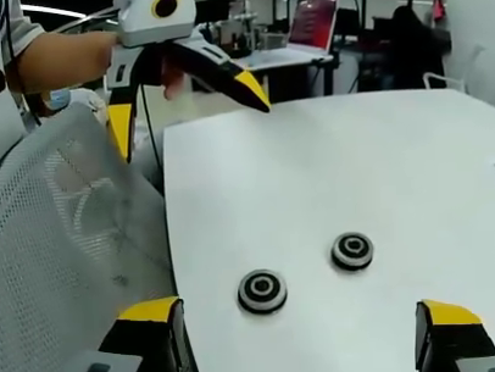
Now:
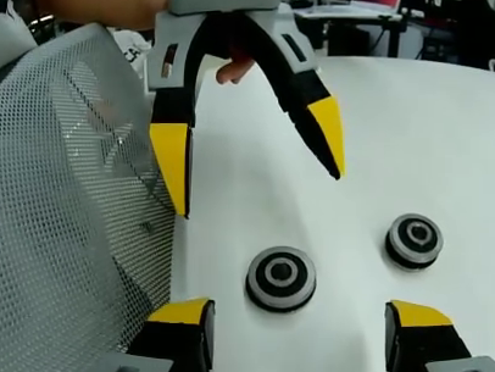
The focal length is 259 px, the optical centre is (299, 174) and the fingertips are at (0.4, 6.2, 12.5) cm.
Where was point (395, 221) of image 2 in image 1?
[335, 240]
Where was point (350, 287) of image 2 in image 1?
[311, 290]
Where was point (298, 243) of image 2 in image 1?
[268, 265]
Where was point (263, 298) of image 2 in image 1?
[252, 304]
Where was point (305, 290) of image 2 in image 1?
[280, 296]
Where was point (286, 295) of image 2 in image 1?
[268, 300]
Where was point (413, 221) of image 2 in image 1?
[349, 237]
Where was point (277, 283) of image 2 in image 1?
[260, 293]
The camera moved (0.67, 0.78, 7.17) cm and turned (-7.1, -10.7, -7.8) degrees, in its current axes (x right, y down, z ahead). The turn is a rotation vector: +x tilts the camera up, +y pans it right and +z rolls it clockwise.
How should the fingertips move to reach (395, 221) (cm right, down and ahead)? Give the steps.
Match in image 1: (335, 240)
Lens distortion: too large to triangulate
Estimated depth ~ 17.5 cm
Right of the camera ~ 6.9 cm
Down from the camera ~ 3.3 cm
From the fingertips = (right, down, depth) - fingertips = (6.9, 3.3, 17.5) - (0.4, 6.2, 12.5) = (6.5, -2.9, 5.0) cm
Between the fingers? no
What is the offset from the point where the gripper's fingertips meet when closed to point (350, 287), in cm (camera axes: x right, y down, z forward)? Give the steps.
Match in image 1: (311, 290)
Lens distortion: too large to triangulate
Estimated depth ~ 15.5 cm
Right of the camera ~ 3.3 cm
Down from the camera ~ 7.3 cm
From the fingertips = (right, down, depth) - fingertips = (3.3, 7.3, 15.5) - (0.4, 6.2, 12.5) = (2.9, 1.1, 3.0) cm
Between the fingers? no
